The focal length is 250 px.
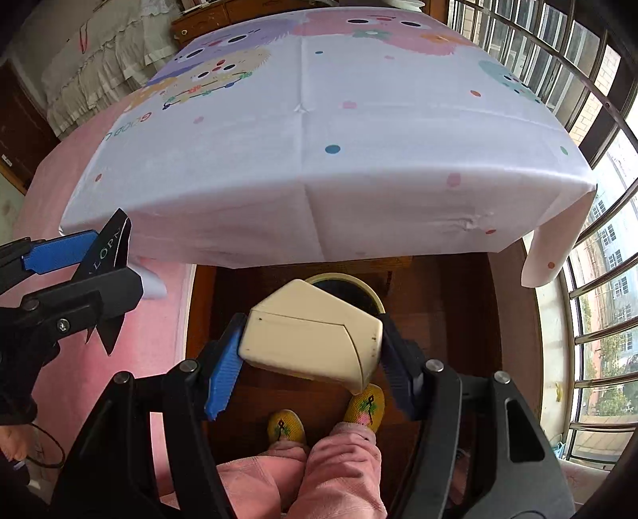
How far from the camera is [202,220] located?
17.2 cm

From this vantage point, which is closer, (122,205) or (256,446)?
(122,205)

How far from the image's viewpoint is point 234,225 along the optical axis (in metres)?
0.18

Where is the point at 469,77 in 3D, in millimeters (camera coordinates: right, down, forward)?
(199, -218, 199)

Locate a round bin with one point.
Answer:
[375, 298]

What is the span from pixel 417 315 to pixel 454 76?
0.70m

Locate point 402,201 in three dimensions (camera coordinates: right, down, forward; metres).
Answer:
(0.062, -0.034, 0.155)

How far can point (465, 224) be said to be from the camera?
17.0 cm

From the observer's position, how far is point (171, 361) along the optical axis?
1.425 feet

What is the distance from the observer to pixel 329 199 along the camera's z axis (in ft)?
0.52

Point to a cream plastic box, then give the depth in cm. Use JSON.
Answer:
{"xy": [307, 339], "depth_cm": 9.7}

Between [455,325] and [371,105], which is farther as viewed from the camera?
[455,325]

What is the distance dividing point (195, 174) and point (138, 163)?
0.339ft

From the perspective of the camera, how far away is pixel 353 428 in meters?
0.57

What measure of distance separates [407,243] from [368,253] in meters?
0.04

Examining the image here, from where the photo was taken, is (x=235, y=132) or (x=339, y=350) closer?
(x=339, y=350)

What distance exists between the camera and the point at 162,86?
12.07 inches

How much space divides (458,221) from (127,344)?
19.65 inches

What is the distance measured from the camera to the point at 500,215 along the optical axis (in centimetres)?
15.7
